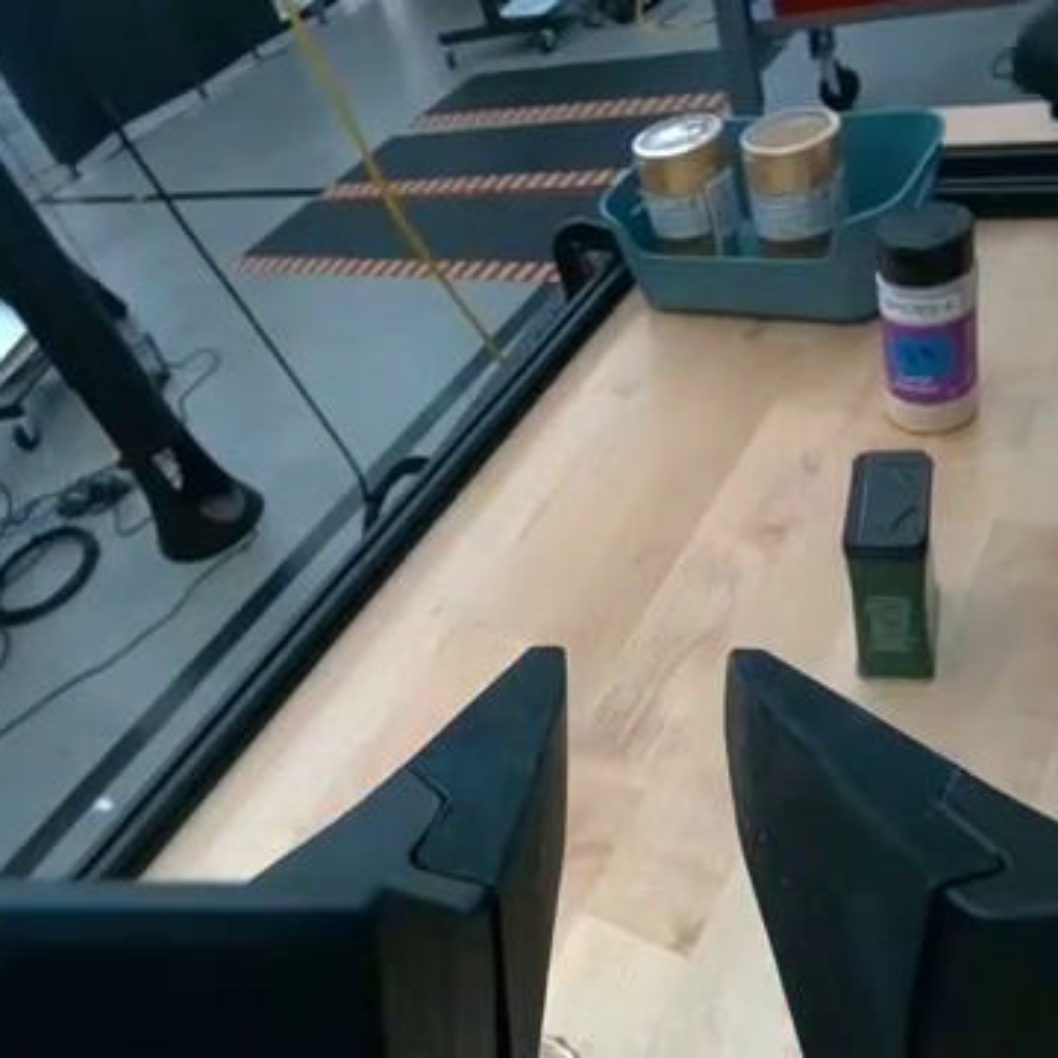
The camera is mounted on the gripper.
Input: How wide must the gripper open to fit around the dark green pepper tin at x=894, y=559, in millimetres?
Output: 28 millimetres or so.
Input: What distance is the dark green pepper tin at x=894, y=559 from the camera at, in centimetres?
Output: I'd say 35.5 centimetres.
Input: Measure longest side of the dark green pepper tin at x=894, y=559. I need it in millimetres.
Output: Around 95 millimetres long.
